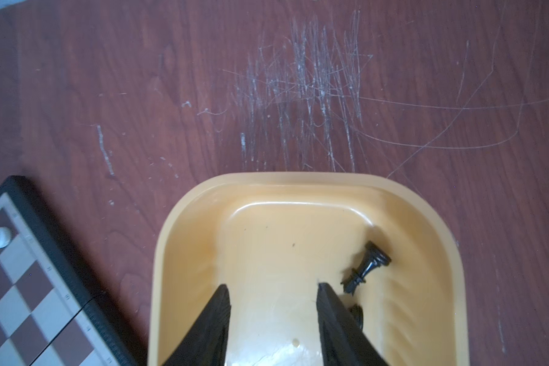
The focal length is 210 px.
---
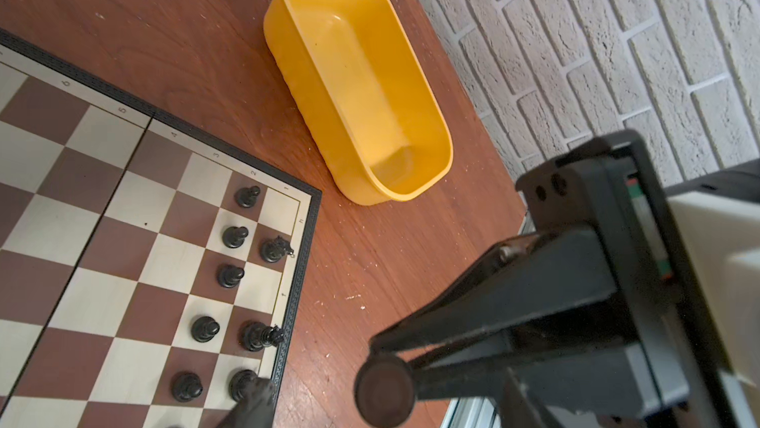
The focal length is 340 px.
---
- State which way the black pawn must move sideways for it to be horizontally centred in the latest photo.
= right
